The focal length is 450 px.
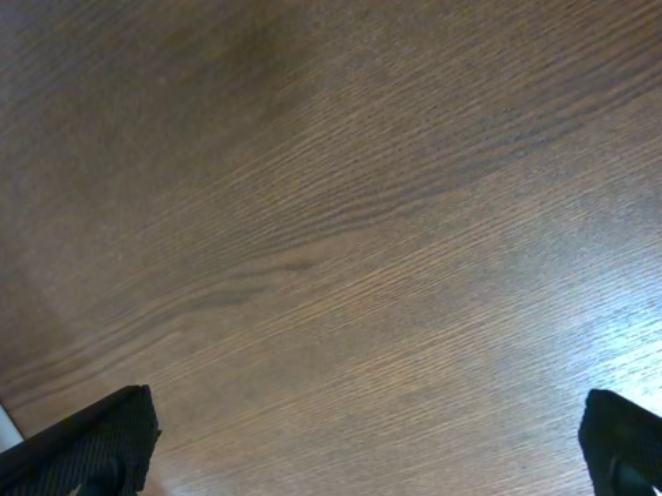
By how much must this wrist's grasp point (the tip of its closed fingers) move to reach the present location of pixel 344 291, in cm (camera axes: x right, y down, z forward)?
(0.1, -0.8, 17.8)

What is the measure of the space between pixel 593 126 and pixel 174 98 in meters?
0.239

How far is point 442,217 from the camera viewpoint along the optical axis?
0.251 m

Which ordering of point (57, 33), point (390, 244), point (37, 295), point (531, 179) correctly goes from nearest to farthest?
point (531, 179)
point (390, 244)
point (57, 33)
point (37, 295)

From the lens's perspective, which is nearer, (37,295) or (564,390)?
(564,390)

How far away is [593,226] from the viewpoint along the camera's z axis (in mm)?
232

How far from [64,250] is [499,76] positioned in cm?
29.8

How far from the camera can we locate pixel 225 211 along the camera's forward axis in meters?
0.282

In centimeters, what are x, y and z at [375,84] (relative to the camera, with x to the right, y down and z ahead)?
(2.5, -9.1, 24.7)

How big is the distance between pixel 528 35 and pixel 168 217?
235 mm

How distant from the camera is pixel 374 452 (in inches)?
11.31

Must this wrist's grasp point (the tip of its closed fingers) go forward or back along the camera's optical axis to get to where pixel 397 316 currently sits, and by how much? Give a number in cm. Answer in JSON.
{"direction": "forward", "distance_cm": 17.3}

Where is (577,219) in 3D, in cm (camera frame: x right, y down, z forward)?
(13.4, -1.5, 23.3)

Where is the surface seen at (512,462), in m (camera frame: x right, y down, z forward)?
(0.111, 0.132, 0.266)

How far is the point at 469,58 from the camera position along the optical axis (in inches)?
9.15

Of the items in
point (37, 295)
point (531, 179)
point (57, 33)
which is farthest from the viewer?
point (37, 295)

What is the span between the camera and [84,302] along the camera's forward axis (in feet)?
1.049

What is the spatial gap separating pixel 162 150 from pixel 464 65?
0.187 meters

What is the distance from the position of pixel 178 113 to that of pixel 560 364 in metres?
0.271

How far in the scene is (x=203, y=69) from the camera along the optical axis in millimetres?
269

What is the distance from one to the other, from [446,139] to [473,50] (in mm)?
48

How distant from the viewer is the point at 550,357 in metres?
0.249

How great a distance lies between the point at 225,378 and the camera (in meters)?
0.304

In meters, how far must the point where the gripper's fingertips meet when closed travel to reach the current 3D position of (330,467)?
0.231

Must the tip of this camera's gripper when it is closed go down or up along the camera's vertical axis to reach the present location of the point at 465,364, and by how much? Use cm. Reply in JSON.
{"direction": "down", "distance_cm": 3.5}

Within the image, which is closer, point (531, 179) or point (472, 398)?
point (531, 179)

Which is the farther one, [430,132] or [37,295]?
[37,295]
